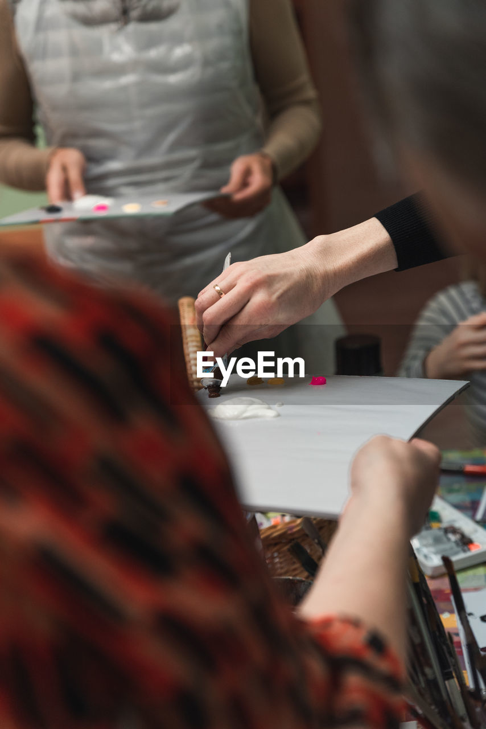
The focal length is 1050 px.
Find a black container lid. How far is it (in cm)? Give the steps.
Pixel: (358, 355)
Edges: (336, 355), (380, 354)
Size in pixels = √((380 − 336)² + (355 − 354)²) = 44 px
Actual size ≈ 5.7 cm
Depth = focal length × actual size / size in pixels = 1050 × 5.7 / 44 = 136.0 cm
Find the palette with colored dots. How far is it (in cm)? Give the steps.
Pixel: (316, 434)
Edges: (231, 465), (467, 383)
Size in pixels = √((467 − 231)² + (465 − 383)²) = 250 px
Actual size ≈ 23.8 cm
Depth = focal length × actual size / size in pixels = 1050 × 23.8 / 250 = 100.0 cm
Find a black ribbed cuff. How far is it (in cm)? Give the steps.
Pixel: (411, 233)
Edges: (397, 203), (425, 263)
Size in pixels = √((425 − 397)² + (263 − 203)²) = 66 px
Actual size ≈ 7.2 cm
Depth = focal length × actual size / size in pixels = 1050 × 7.2 / 66 = 114.5 cm
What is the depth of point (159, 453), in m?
0.641
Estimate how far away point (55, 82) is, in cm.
182.2
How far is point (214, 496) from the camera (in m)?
0.655
